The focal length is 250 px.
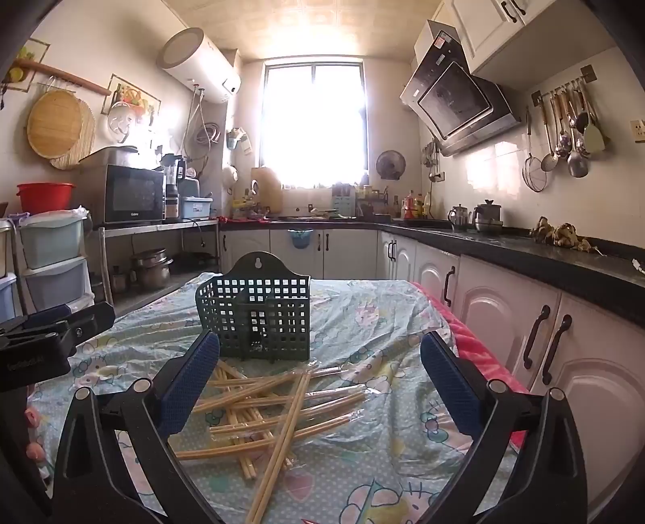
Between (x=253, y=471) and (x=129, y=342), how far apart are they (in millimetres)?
367

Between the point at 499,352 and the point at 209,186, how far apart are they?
227.8 centimetres

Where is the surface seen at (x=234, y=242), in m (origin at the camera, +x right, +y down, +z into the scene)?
(-0.671, -0.174, 1.847)

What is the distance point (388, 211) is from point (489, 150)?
45.73 inches

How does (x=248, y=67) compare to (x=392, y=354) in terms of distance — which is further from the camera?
(x=248, y=67)

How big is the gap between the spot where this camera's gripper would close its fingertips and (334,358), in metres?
0.259

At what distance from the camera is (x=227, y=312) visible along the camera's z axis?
0.341m

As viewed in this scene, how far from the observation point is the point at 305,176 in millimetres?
2337

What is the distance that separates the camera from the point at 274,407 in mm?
253

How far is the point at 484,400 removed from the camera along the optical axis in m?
0.057

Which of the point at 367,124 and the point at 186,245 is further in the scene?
the point at 367,124

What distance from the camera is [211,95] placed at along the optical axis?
1639 mm

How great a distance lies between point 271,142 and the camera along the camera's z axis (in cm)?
231.0

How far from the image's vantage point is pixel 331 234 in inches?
71.26

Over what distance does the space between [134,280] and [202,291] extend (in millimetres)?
1104

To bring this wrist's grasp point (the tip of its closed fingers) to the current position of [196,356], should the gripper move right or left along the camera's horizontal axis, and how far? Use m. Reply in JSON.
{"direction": "left", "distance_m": 0.050}

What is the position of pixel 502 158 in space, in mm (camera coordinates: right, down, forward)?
(954, -561, 948)

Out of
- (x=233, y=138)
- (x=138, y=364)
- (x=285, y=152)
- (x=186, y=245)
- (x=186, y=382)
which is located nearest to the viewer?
(x=186, y=382)

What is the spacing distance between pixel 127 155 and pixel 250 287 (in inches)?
39.27

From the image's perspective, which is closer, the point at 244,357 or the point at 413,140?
the point at 244,357

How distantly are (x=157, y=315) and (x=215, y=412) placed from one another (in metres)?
0.356

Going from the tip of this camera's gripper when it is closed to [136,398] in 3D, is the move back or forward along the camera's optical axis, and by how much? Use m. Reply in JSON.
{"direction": "back", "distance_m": 0.077}

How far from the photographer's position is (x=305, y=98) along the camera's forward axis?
7.285ft

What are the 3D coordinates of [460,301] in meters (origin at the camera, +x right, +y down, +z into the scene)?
(0.394, 0.103, 0.613)

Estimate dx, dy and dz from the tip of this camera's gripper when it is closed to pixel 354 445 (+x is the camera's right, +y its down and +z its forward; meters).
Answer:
(0.033, 0.142, 0.067)

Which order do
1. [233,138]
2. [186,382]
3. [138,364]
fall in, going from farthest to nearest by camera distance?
[233,138] > [138,364] > [186,382]

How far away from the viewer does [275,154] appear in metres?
2.325
